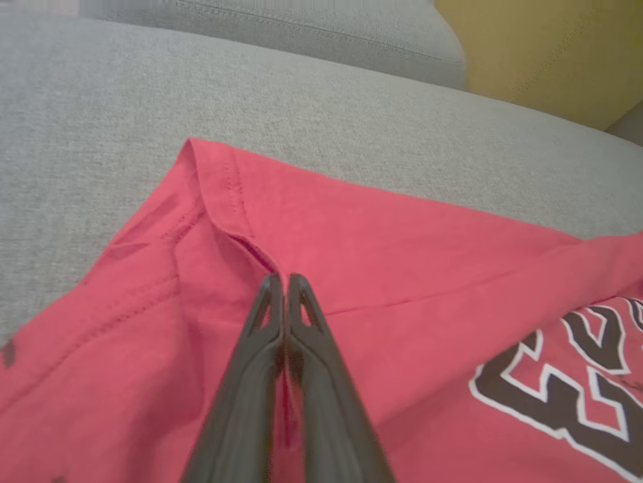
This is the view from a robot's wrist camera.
camera to the garment located at (390, 255) distance pls
a) 8.7 centimeters b) 15.3 centimeters
b
Calculate the distance from the garment located at (390, 255) to point (31, 88).
a) 19.5 centimeters b) 36.5 centimeters
a
From the camera, how far is point (31, 88)?
a) 103.1 centimeters b) 28.2 centimeters c) 53.9 centimeters d) 14.7 centimeters
d
Which object, point (71, 428) or point (489, 421), has more distance to the camera?
a) point (71, 428) b) point (489, 421)
b
